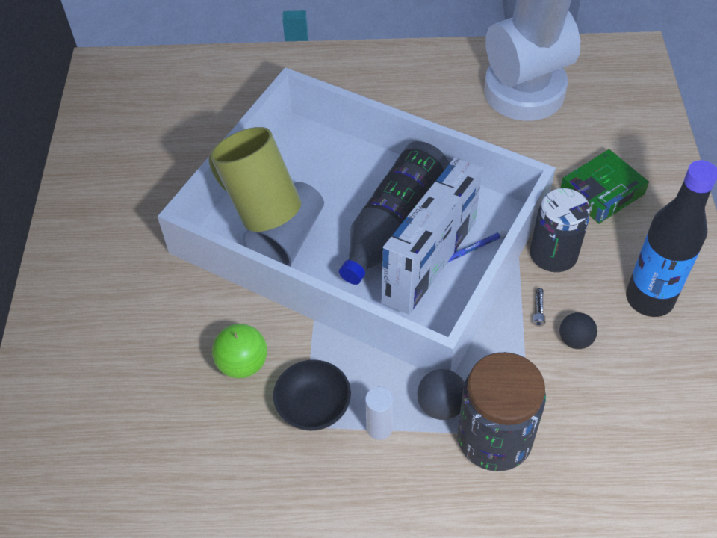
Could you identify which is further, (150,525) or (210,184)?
(210,184)

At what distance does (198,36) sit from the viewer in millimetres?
2869

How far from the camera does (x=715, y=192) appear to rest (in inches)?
96.67

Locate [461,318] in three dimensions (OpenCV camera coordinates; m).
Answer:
(0.115, 0.056, 1.032)

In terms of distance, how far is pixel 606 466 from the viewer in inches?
39.59

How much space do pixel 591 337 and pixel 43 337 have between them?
65.5cm

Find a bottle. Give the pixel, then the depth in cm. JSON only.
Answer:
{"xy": [391, 206], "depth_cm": 113.5}

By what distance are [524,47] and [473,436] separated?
21.43 inches

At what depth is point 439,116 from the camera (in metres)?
1.32

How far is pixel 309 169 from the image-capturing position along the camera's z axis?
4.143 ft

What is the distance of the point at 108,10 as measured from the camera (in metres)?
2.95

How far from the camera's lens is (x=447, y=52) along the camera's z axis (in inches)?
55.09

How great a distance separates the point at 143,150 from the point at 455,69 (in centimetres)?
47.3

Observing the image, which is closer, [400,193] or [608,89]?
[400,193]

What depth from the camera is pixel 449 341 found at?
3.331 ft

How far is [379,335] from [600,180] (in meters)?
0.38

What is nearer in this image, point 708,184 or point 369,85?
point 708,184

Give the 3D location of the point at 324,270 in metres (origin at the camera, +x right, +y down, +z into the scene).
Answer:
(-0.043, 0.002, 1.163)
